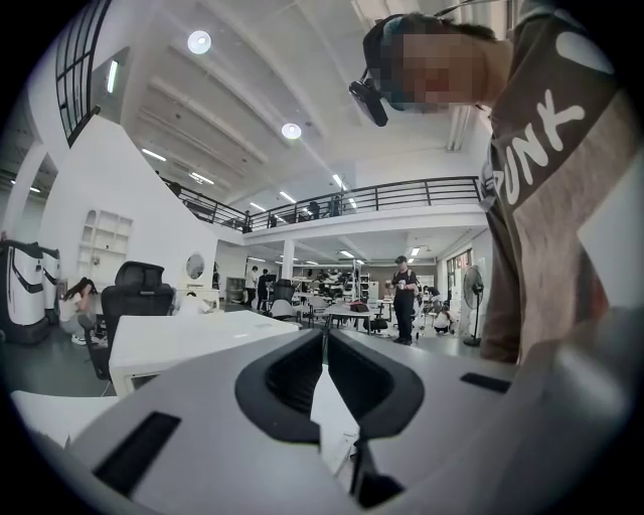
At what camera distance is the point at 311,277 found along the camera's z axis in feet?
14.840

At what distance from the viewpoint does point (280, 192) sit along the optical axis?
19.052 feet

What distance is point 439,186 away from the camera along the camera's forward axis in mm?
3030

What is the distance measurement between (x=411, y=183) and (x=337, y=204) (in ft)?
7.022

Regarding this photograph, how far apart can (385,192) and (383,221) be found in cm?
94.5

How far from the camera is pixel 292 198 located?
6.075 meters

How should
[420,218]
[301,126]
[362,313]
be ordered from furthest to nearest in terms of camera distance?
1. [301,126]
2. [420,218]
3. [362,313]

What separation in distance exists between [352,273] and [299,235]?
185.1 centimetres

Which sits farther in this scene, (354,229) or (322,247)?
(322,247)

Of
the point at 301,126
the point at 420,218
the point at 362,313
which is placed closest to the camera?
the point at 362,313

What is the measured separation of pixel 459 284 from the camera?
4.289 meters

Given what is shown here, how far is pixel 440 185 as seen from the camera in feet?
9.914

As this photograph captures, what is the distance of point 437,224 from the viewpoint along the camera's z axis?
2.842 meters

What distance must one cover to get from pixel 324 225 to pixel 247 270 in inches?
142.99

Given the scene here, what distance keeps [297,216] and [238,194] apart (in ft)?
11.506

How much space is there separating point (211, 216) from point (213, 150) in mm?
2741

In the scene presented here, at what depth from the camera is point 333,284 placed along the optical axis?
155.94 inches

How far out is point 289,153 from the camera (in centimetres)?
463.9

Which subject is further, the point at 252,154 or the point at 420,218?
the point at 252,154

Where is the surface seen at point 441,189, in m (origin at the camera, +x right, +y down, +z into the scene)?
(2.930, -1.656, 3.029)

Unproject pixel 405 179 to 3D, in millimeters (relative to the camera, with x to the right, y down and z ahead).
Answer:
(2207, -2070, 3549)

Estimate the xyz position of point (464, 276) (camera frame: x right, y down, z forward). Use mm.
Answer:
(4824, 685, 4056)

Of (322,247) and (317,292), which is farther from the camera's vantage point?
(322,247)
